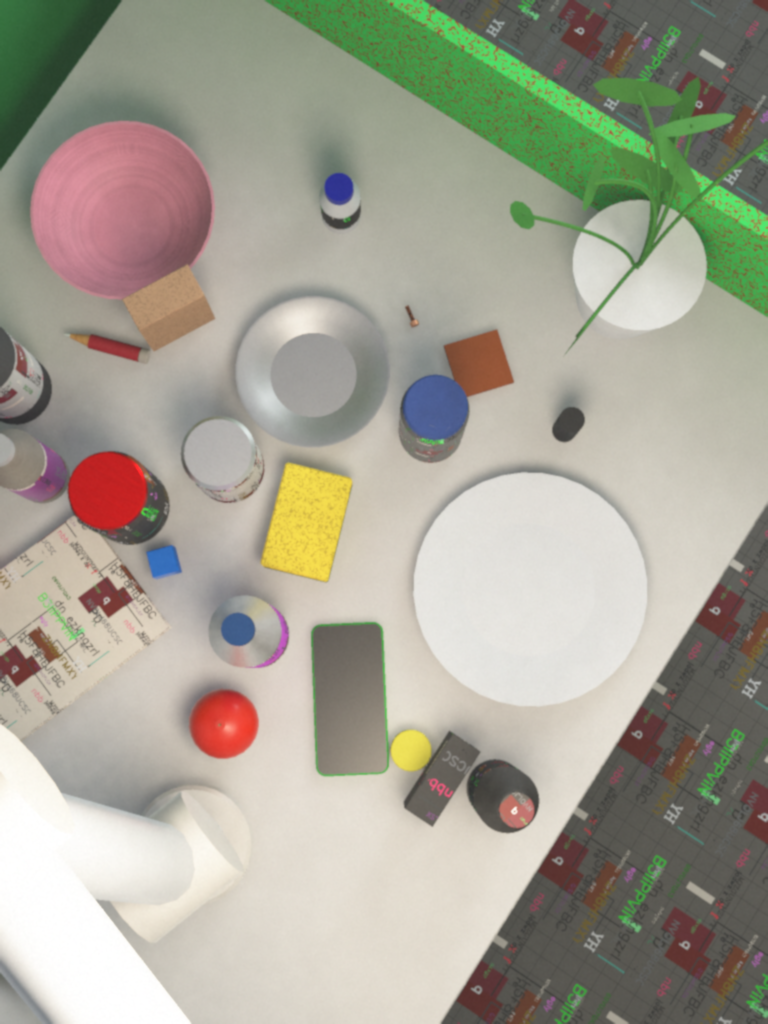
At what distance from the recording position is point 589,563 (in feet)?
4.803

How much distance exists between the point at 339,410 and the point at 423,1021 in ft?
2.075

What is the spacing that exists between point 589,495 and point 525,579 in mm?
110

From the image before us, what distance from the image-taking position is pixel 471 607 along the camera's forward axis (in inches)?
57.41

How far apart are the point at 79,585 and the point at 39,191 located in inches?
16.25

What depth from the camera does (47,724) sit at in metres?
1.448

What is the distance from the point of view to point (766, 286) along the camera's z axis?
4.685 ft

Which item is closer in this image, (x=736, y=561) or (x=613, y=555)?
(x=613, y=555)

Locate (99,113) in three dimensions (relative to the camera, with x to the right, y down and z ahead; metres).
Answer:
(-0.310, -0.434, 1.524)

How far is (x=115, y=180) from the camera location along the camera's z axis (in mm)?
1508

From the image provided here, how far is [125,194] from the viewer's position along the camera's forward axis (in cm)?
150.9

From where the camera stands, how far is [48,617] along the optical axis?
144.0 centimetres

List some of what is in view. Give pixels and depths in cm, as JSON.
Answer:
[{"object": "marker", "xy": [112, 347], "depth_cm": 147.8}, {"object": "cylinder", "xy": [411, 750], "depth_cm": 142.4}]

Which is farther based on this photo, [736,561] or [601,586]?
[736,561]

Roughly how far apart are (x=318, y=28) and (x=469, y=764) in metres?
0.802

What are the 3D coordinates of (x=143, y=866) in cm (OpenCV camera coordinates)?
(-18.6, 27.4, 108.0)

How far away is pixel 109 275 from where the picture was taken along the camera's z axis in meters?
1.490

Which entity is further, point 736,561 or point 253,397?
point 736,561
